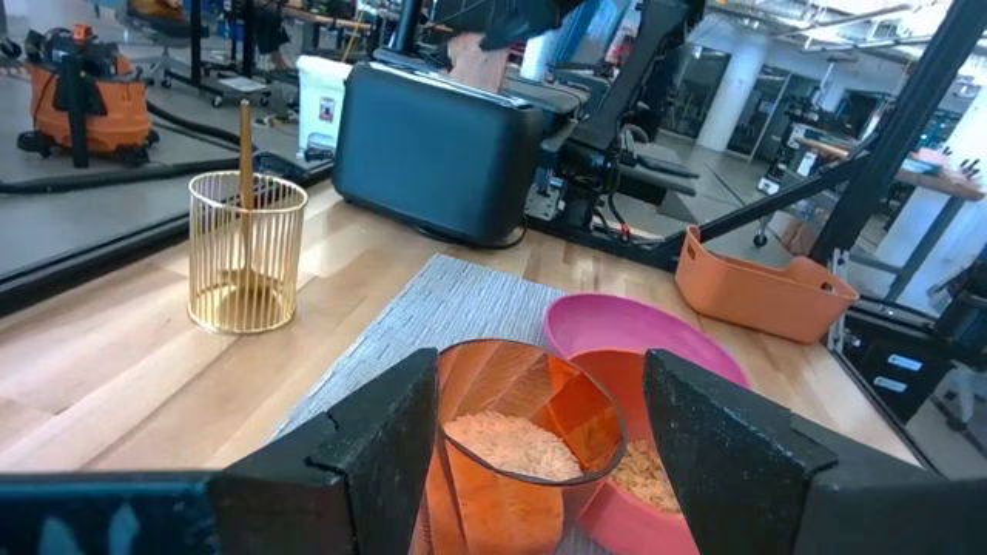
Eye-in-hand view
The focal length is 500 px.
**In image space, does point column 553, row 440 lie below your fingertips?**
yes

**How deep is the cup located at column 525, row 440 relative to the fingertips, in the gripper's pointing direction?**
around 10.7 cm

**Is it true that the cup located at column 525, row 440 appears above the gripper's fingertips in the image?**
no

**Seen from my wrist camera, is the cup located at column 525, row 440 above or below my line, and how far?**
down 10.0 cm

